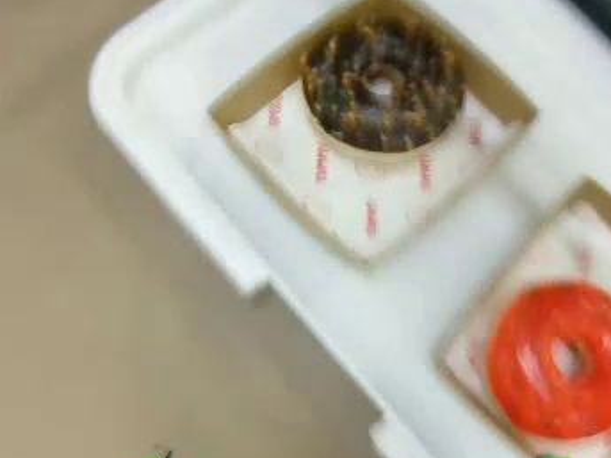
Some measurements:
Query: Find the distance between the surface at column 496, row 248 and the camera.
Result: Around 355 mm.
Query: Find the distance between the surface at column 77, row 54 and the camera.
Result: Around 403 mm.
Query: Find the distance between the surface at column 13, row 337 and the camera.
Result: Around 355 mm.
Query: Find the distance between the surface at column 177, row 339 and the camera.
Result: Around 353 mm.
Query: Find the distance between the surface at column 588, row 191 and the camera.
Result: Around 341 mm.
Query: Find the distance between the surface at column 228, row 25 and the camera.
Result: Around 392 mm.
